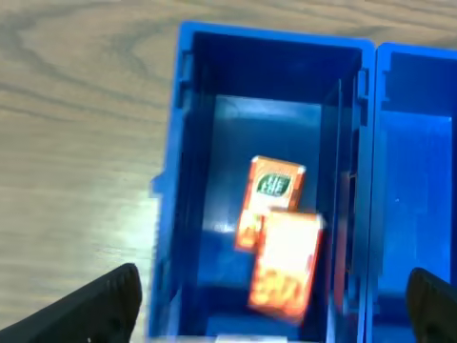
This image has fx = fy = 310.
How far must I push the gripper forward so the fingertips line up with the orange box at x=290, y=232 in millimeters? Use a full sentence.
Moving straight along its axis, the tool tip reaches the level of the orange box at x=290, y=232 after 71 millimeters.
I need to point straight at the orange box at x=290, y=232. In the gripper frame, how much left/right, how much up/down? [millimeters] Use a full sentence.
To center the orange box at x=290, y=232 on the tool axis, the gripper moves 9 millimeters right and 33 millimeters down.
